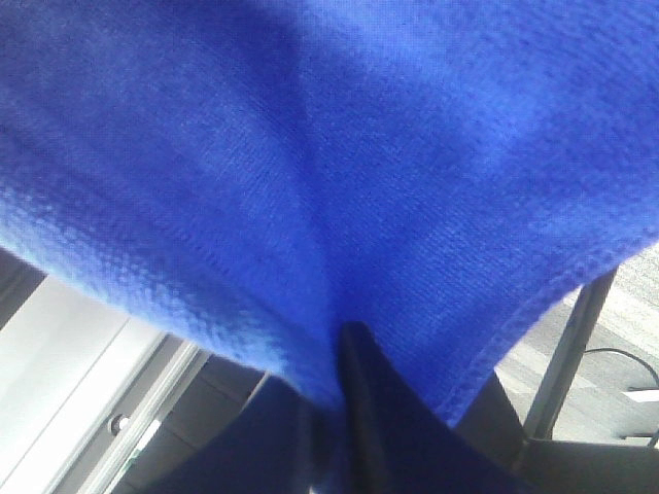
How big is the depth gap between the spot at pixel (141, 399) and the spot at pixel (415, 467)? approx. 12 inches
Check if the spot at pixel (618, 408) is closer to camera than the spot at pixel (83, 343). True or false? false
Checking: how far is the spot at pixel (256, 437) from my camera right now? approx. 3 inches
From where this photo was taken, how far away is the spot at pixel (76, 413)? approx. 14 inches
